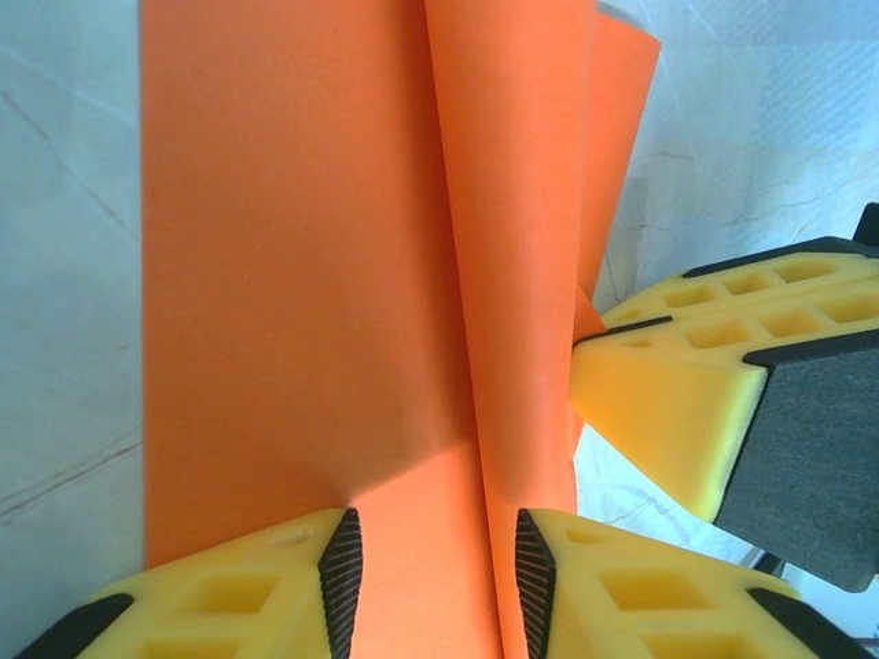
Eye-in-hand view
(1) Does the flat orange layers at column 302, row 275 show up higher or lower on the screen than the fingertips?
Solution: Higher
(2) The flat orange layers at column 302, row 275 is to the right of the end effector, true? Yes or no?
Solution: No
